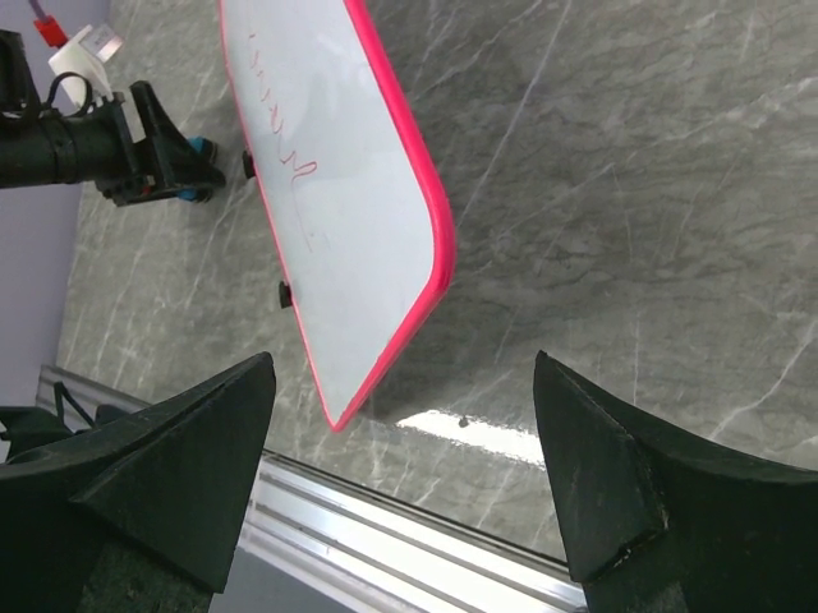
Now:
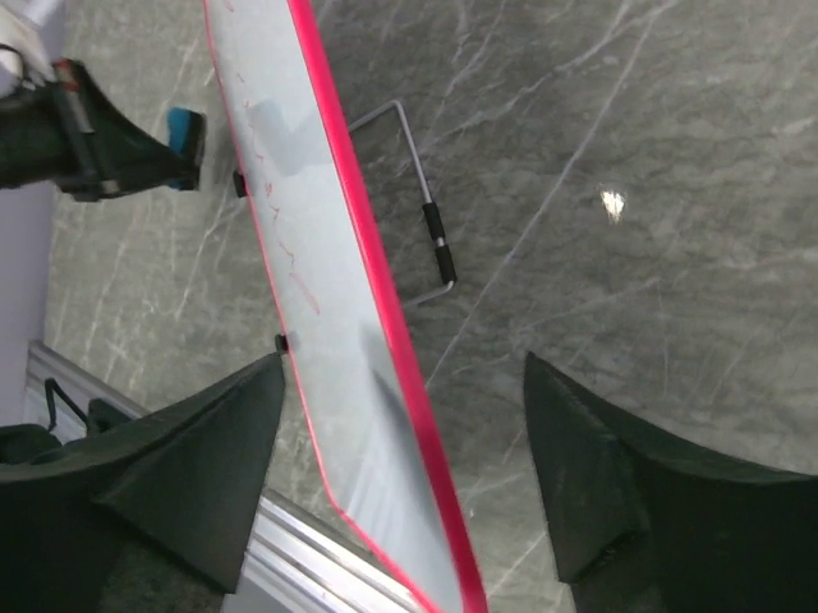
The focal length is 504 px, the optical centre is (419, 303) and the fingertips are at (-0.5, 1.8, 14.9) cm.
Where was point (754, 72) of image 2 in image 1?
out of view
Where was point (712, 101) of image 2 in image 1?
[636, 17]
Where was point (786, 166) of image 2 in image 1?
[701, 51]
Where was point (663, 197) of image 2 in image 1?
[608, 98]
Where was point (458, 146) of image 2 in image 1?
[435, 98]
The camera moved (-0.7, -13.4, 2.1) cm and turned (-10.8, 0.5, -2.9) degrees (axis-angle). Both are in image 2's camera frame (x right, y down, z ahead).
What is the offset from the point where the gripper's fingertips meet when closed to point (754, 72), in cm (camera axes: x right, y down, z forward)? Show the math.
Match in image 1: out of view, so can't triangulate
Depth ≈ 26.3 cm
Right of the camera ≈ 17.8 cm
Down from the camera ≈ -12.3 cm
From the fingertips = (right, down, depth) - fingertips = (17.8, -12.3, 26.3) - (-0.5, 1.8, 14.9) = (18.3, -14.1, 11.4) cm
Between the fingers? no
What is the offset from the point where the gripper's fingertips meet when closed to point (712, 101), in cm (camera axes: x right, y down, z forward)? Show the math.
Match in image 1: (636, 17)
Lens distortion: small
With the camera's turn undone = (636, 17) rotated by (10.8, -0.5, 2.9) degrees = (679, -110)
Parallax in y = -110 - 101 = -211 px
Pixels from centre = -110 - 303 = -413 px
Depth = (focal length · move down - pixels from centre · move ahead) / parallax = (504 · (-13.4) - (-413) · 2.1) / (-211) = (-6753.6 - (-867.3)) / (-211) = -5886.3 / (-211) = 27.9 cm
Right of the camera ≈ 16.5 cm
Down from the camera ≈ -11.4 cm
From the fingertips = (right, down, depth) - fingertips = (16.5, -11.4, 27.9) - (-0.5, 1.8, 14.9) = (17.0, -13.2, 13.0) cm
Between the fingers? no
